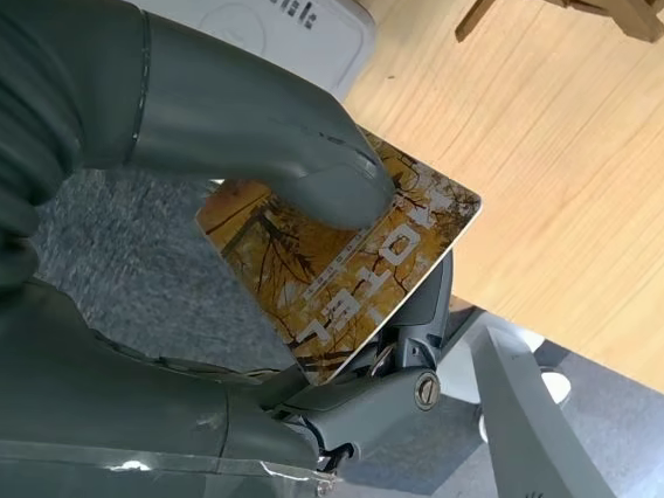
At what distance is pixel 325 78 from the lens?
24.0 cm

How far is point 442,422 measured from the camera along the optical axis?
169.8 centimetres

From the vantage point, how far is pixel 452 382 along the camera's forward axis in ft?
5.234

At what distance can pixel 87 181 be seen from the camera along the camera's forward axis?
102.3 centimetres

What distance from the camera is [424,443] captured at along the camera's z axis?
5.663ft
